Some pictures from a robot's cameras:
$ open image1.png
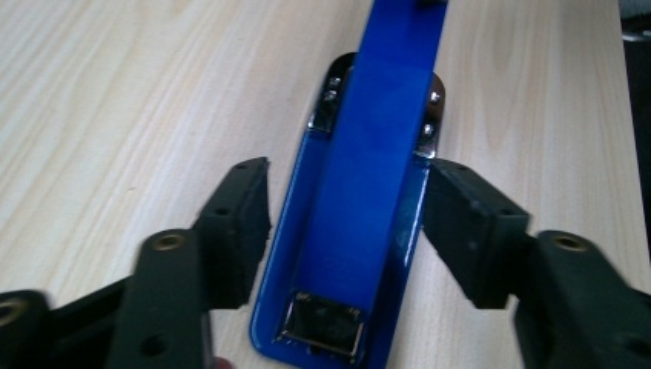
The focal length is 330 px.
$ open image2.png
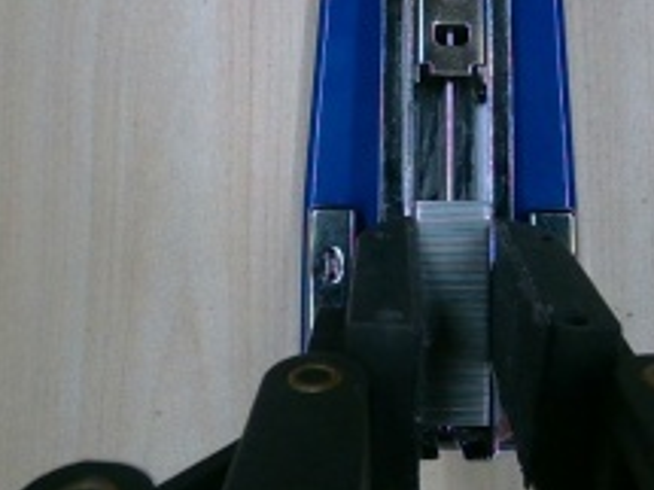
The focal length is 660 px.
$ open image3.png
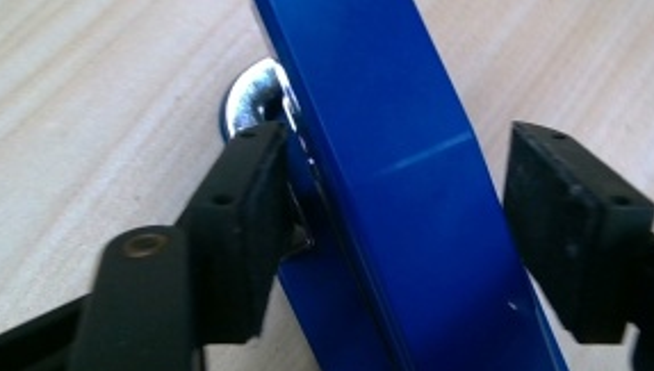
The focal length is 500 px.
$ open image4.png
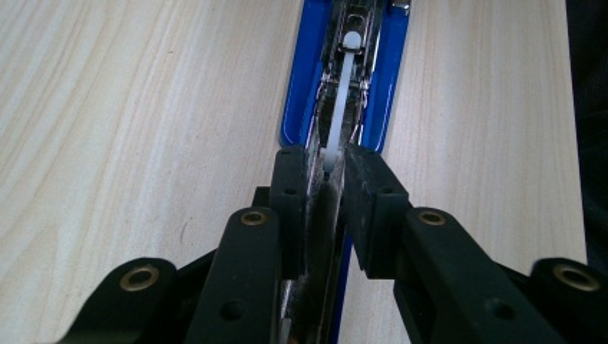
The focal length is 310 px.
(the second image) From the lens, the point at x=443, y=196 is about 103 mm away.
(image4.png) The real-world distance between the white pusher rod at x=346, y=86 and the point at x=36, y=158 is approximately 151 mm.
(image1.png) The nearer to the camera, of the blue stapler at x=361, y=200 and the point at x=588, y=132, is the blue stapler at x=361, y=200.
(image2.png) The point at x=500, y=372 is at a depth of 90 mm.
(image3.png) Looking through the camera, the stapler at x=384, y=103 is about 84 mm away.
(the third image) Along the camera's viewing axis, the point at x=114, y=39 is 141 mm out.
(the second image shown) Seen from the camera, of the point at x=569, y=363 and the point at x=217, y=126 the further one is the point at x=217, y=126.
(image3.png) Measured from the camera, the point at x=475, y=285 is 86 mm away.
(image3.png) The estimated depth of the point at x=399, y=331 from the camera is 85 mm.
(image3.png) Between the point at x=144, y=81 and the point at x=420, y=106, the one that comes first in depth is the point at x=420, y=106.
